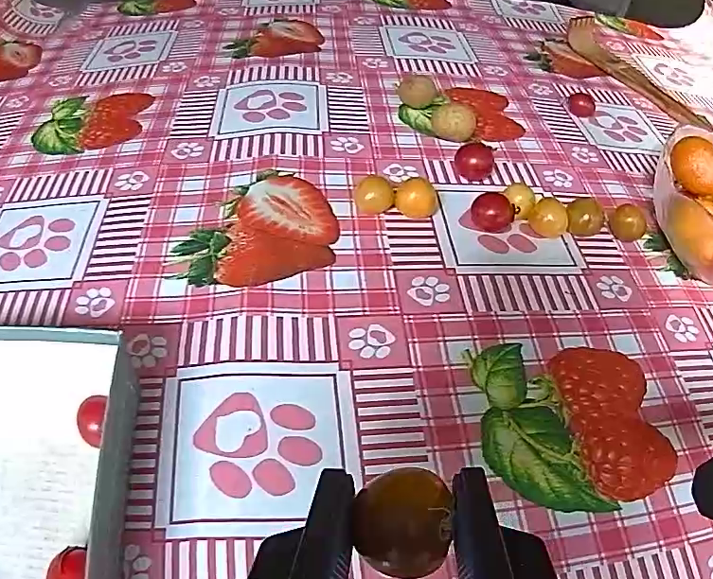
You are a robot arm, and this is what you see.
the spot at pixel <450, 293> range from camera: 10.6 inches.
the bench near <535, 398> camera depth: No bench in this image.
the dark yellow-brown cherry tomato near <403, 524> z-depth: 4.3 inches.
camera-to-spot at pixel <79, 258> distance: 10.8 inches.
